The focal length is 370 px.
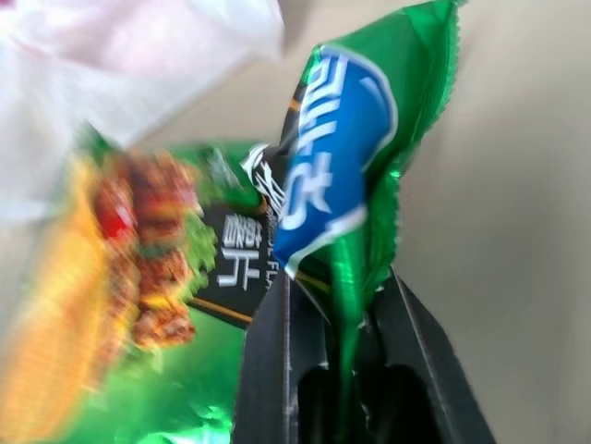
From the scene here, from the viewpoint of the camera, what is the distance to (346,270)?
63 millimetres

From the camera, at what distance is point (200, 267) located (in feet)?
0.369

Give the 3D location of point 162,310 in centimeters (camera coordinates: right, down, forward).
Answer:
(-3.8, 2.6, 10.9)

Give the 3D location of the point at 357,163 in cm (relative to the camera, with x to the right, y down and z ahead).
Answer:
(1.2, -1.1, 6.6)

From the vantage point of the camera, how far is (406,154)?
7.7cm

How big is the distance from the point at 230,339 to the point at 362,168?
0.059 m

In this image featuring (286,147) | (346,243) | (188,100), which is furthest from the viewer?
(188,100)

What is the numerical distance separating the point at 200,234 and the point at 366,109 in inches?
2.68

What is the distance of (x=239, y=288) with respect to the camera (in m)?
0.106

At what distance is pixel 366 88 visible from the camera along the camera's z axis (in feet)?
0.235

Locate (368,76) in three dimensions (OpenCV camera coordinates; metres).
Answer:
(0.016, -0.029, 0.073)

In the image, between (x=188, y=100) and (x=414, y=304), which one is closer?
(x=414, y=304)

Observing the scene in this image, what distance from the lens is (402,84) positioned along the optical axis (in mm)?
75

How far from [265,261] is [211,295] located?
1.9 cm

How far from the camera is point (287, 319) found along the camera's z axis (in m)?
0.064

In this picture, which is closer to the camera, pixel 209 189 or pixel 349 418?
pixel 349 418

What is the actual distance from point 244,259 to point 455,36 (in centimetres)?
8.0

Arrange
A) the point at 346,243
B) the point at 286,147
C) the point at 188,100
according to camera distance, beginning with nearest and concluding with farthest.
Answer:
the point at 346,243 → the point at 286,147 → the point at 188,100

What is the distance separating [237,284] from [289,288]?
0.127ft

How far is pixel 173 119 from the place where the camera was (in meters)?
0.192

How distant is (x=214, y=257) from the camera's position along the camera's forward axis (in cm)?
11.3

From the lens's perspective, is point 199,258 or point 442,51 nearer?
point 442,51

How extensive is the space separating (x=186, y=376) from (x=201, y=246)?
0.124ft
